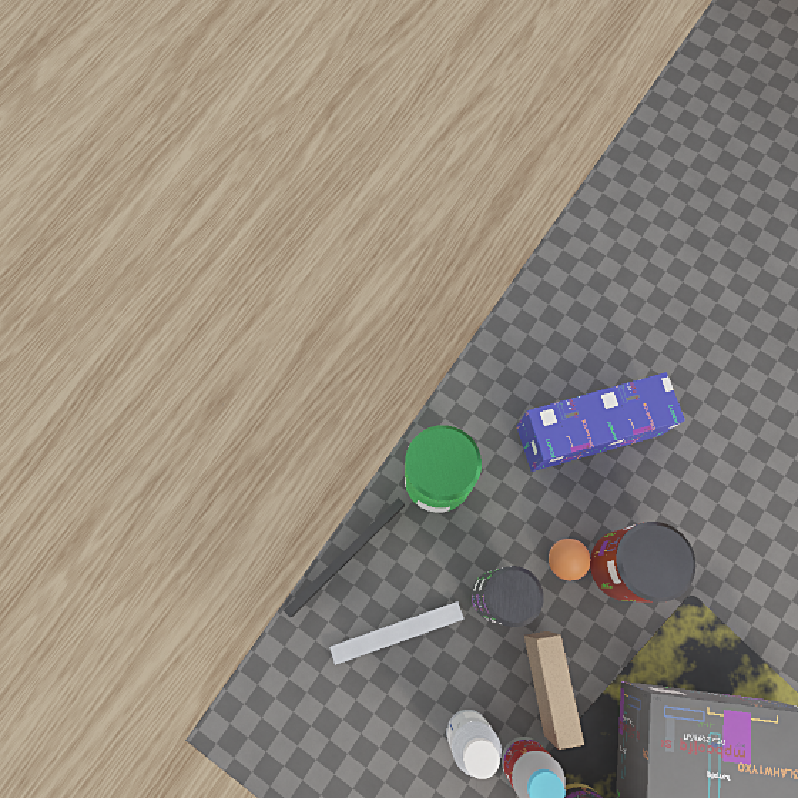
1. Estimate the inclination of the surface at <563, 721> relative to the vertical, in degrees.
90 deg
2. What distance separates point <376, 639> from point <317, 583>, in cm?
8.4 centimeters
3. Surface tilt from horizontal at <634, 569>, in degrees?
0 deg
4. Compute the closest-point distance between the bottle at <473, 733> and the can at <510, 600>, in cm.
8.9 centimeters
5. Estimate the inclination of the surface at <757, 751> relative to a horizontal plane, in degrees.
0 deg
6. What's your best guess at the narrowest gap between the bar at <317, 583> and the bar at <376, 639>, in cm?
5.0 centimeters
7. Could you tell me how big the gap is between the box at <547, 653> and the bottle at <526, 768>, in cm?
0.9 centimeters
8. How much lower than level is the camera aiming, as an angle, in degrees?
75 deg
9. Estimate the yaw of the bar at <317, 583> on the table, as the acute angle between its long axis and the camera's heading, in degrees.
46 deg
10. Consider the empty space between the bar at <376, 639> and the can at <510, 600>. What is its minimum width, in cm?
1.4 centimeters
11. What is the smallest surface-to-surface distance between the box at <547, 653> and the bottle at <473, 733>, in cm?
5.3 centimeters
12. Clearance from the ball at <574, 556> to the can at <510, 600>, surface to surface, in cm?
3.6 centimeters
